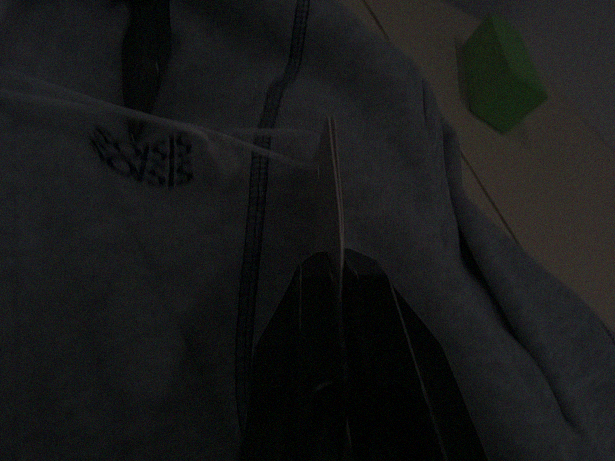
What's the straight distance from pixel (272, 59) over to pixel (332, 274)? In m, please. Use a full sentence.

Measured in 3D, the distance from pixel (272, 59) to pixel (332, 274) is 0.123 m.

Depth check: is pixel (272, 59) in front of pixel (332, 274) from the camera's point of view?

No

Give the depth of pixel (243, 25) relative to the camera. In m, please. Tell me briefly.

From the lens, pixel (243, 25) is about 0.171 m away.

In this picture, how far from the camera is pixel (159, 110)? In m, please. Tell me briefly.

The picture puts pixel (159, 110) at a depth of 0.154 m.

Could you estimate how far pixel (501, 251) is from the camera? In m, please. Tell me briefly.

Pixel (501, 251) has a depth from the camera of 0.167 m.

